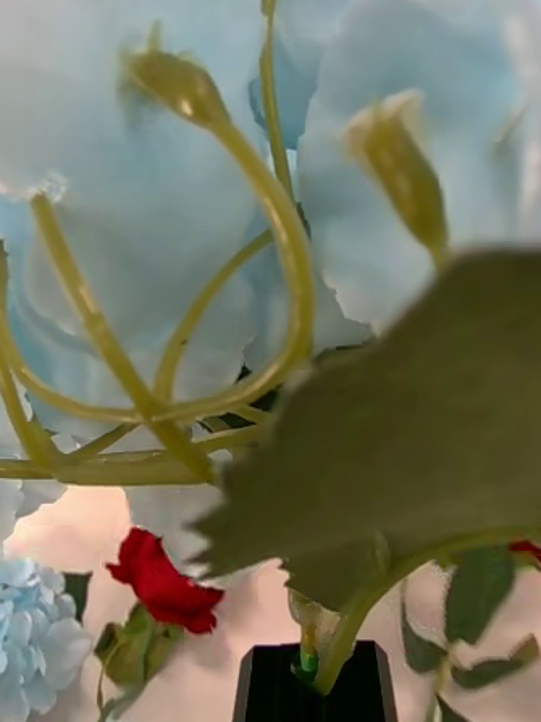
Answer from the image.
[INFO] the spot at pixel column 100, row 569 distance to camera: 537 mm
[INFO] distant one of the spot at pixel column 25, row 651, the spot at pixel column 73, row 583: the spot at pixel column 73, row 583
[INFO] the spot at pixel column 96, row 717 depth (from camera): 474 mm
